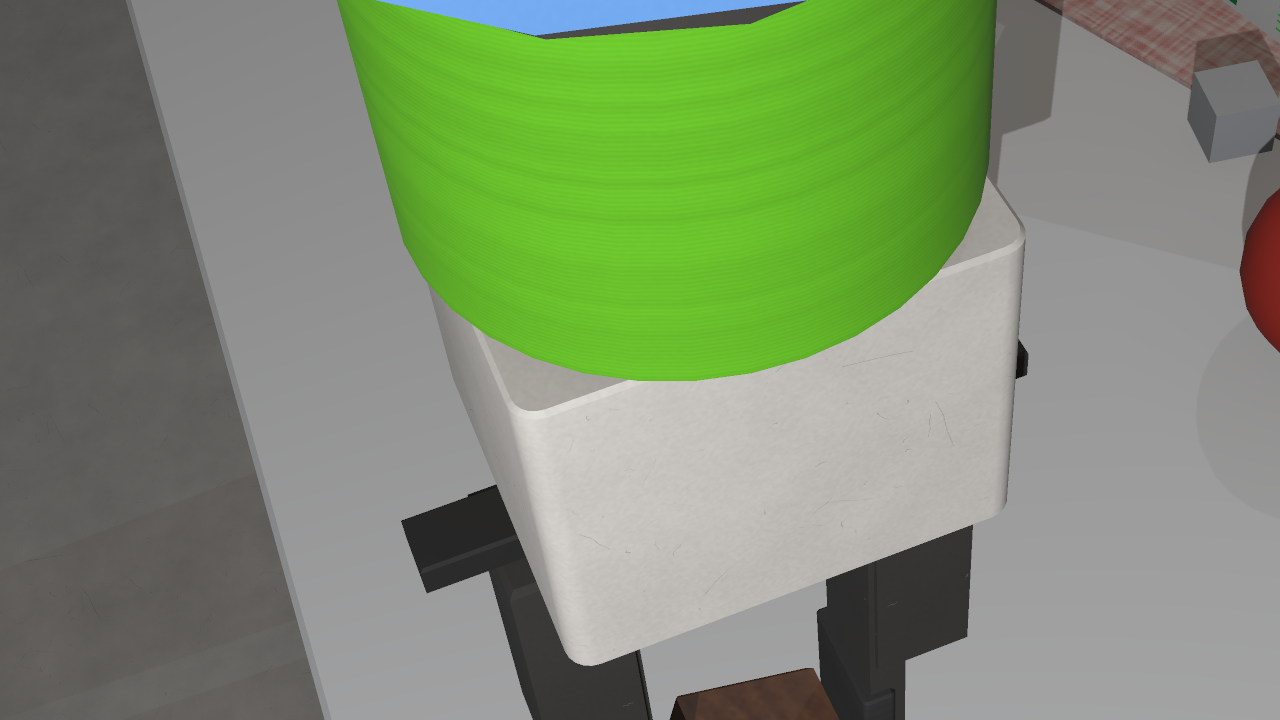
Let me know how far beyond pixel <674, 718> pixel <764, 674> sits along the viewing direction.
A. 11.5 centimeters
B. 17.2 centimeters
B. 17.2 centimeters
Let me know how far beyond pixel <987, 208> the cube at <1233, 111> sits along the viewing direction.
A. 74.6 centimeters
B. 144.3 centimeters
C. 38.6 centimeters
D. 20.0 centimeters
C. 38.6 centimeters
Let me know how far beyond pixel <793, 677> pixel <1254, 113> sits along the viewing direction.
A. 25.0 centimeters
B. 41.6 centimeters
A. 25.0 centimeters
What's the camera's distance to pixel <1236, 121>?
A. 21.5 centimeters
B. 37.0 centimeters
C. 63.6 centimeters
C. 63.6 centimeters
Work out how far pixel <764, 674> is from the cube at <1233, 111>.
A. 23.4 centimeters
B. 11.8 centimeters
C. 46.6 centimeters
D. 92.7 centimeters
A. 23.4 centimeters
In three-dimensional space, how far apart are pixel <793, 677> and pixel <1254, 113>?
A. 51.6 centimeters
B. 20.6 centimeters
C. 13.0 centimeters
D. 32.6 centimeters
D. 32.6 centimeters
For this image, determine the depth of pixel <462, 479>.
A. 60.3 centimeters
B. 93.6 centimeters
A. 60.3 centimeters
